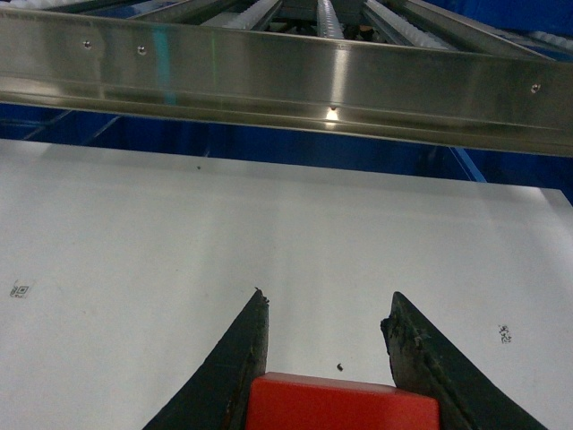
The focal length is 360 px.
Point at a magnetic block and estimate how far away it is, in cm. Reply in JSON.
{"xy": [343, 404], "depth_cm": 6.4}
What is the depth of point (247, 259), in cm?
38.1
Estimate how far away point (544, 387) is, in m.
0.310
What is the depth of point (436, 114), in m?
0.398
